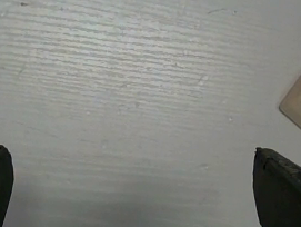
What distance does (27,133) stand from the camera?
0.698ft

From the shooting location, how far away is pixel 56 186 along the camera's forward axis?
215mm

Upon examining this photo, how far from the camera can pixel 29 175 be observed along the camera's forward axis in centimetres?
21.2

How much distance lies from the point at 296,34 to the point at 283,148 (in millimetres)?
64

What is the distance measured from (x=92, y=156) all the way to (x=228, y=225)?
0.081m

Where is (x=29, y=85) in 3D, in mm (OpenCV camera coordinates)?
(-59, -14, 214)

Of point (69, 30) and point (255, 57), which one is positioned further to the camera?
point (255, 57)

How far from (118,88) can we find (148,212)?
0.065 metres

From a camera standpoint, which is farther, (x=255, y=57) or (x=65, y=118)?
(x=255, y=57)

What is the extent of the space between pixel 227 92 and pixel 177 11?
0.051 meters

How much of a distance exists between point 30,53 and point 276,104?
13.3 centimetres

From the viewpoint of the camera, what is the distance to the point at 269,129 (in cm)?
23.9

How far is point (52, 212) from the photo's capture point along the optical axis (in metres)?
0.214

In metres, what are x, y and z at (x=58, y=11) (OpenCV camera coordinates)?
(-0.046, -0.051, 0.217)

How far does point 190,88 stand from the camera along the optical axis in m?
0.230

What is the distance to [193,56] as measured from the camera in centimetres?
23.1

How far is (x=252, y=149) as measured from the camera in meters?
0.236

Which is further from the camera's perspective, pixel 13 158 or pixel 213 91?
pixel 213 91

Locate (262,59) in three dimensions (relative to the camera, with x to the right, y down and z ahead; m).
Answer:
(0.061, -0.029, 0.239)

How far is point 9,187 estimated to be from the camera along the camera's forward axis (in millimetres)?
147

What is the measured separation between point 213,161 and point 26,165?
0.315 ft
